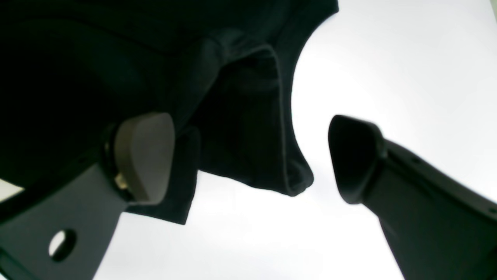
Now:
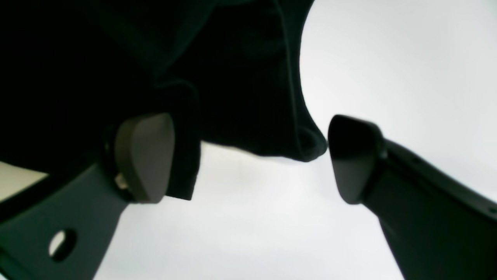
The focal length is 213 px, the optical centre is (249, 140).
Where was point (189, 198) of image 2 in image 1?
[184, 222]
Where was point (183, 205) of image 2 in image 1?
[179, 229]
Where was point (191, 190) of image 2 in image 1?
[186, 215]
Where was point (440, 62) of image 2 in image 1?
[420, 101]
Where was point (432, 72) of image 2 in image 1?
[412, 111]
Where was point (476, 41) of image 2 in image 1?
[453, 83]
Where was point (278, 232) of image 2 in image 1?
[266, 258]
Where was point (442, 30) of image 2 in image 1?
[422, 72]
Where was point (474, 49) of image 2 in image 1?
[451, 90]
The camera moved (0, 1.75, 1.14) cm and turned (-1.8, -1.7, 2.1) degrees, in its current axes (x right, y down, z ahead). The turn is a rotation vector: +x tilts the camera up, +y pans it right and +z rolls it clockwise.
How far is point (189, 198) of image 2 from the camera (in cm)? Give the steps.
Match in image 1: (184, 222)
Lens distortion: small
With the camera's turn undone = (184, 222) rotated by (1.8, 1.7, -2.1) degrees = (194, 216)
Shift in y = 216 - 198 = 18 px
Pixels from centre = 216 - 140 = 76 px
Depth = (focal length · move down - pixels from centre · move ahead) / shift = (213 · 1.75 - 76 · 1.14) / 18 = (372.75 - 86.64) / 18 = 286.11 / 18 = 15.9 cm
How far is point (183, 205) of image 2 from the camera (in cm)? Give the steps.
Match in image 1: (179, 229)
Lens distortion: small
With the camera's turn undone = (179, 229) rotated by (1.8, 1.7, -2.1) degrees = (190, 223)
Shift in y = 223 - 205 = 18 px
Pixels from centre = 223 - 140 = 83 px
Depth = (focal length · move down - pixels from centre · move ahead) / shift = (213 · 1.75 - 83 · 1.14) / 18 = (372.75 - 94.62) / 18 = 278.13 / 18 = 15.5 cm
